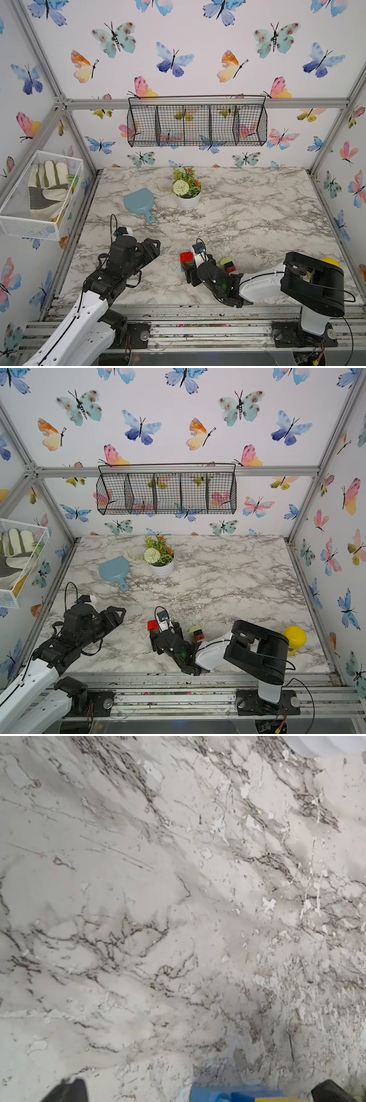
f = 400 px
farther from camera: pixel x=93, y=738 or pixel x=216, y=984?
pixel x=216, y=984
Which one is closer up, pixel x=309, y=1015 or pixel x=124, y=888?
pixel x=124, y=888
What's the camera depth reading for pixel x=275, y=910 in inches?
12.1
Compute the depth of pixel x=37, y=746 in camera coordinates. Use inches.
8.3
